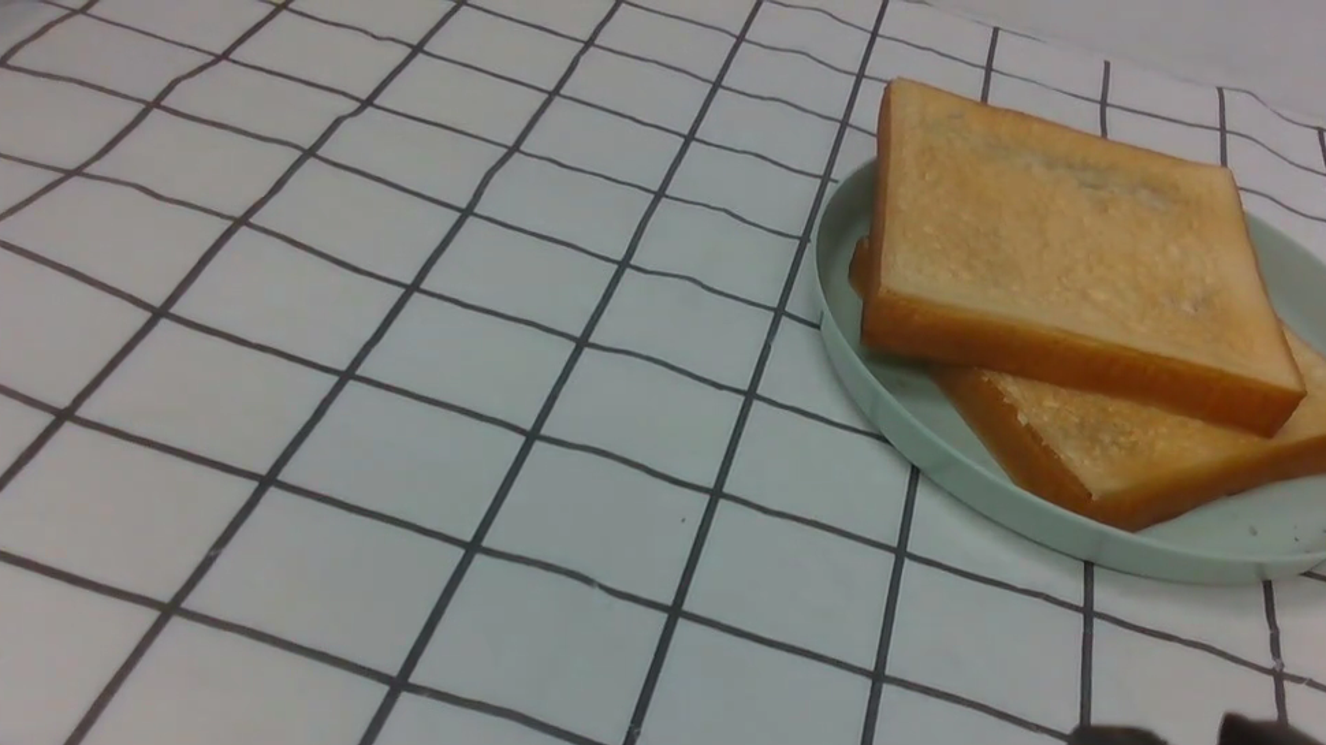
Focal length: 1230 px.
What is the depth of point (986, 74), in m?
0.482
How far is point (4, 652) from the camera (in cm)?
22.6
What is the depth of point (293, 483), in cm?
26.8
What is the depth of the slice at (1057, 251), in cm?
34.3
